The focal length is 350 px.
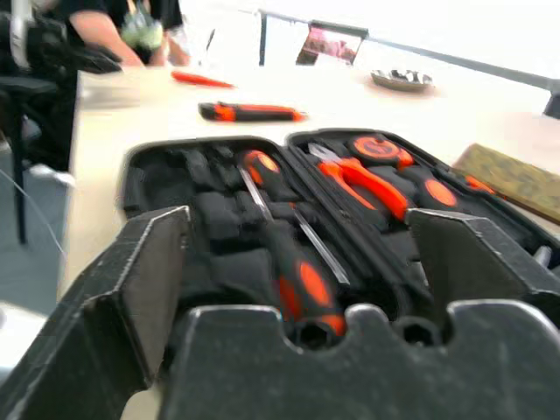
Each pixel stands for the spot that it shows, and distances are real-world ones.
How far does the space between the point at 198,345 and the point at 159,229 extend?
0.122 ft

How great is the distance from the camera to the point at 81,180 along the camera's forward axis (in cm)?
30.8

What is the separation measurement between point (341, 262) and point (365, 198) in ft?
0.273

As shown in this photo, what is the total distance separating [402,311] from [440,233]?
0.369 feet

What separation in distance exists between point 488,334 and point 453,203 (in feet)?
0.837

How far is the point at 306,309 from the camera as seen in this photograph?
180 millimetres

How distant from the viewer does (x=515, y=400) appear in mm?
40

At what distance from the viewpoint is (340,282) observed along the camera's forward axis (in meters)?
0.208

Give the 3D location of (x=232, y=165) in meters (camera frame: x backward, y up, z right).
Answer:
(-0.322, 0.037, -0.043)

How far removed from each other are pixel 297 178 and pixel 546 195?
0.239m

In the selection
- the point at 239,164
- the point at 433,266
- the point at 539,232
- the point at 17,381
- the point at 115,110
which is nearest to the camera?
the point at 17,381

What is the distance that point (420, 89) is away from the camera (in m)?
0.703

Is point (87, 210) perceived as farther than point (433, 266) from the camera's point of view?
Yes

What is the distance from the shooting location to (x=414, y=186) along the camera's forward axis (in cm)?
30.2

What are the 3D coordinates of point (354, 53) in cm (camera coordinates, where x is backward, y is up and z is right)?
(-104.9, 45.9, 22.9)

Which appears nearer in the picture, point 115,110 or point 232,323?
point 232,323

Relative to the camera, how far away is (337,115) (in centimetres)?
53.2

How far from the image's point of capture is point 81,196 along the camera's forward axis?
28.8cm

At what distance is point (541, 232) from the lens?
257mm

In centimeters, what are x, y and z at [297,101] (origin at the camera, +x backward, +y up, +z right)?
(-57.8, 17.4, 3.0)

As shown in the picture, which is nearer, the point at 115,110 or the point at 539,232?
the point at 539,232

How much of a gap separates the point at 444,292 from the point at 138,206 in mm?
203

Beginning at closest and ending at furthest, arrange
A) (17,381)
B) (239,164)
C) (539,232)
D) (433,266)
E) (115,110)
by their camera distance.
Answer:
(17,381) → (433,266) → (539,232) → (239,164) → (115,110)
